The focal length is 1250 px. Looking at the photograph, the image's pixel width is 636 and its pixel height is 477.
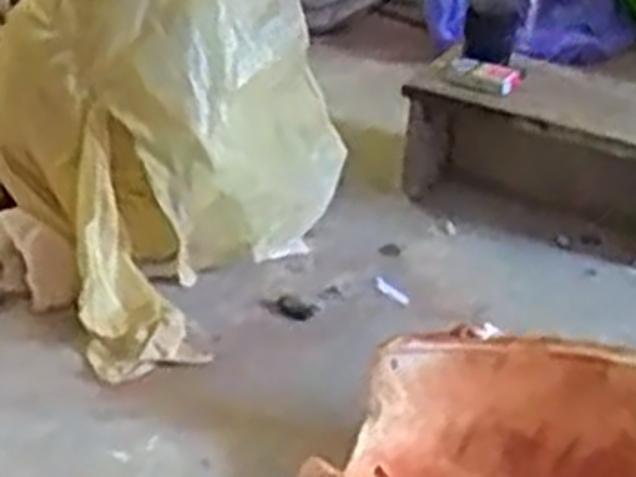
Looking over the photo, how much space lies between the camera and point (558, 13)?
6.576ft

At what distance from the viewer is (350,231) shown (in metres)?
1.437

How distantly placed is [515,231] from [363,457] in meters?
0.503

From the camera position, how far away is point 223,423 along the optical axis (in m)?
1.156

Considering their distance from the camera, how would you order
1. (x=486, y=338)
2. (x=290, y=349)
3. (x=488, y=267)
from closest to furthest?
1. (x=486, y=338)
2. (x=290, y=349)
3. (x=488, y=267)

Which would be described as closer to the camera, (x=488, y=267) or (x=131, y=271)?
(x=131, y=271)

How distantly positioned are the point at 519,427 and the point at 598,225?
0.405 meters

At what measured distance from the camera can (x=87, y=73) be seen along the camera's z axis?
1.265 m

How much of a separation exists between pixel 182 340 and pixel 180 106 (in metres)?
0.233

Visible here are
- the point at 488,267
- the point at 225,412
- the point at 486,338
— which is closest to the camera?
the point at 486,338

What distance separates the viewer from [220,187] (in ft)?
4.152

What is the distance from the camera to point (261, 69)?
127.7 centimetres

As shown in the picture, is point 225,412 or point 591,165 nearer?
point 225,412

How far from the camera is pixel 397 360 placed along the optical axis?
105.2 centimetres

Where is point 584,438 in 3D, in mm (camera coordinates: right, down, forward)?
(227, 170, 1057)

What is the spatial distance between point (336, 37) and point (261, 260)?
29.73 inches

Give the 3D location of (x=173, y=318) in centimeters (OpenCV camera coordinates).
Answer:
(-14.3, 7.9, 124.5)

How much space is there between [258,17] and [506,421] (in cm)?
48.3

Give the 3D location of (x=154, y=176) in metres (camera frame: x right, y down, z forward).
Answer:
(-0.161, -0.061, 1.250)

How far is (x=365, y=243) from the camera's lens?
1423mm

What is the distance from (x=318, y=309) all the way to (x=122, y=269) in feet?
0.672

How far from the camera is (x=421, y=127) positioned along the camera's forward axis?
152.2 cm

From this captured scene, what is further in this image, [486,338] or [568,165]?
[568,165]
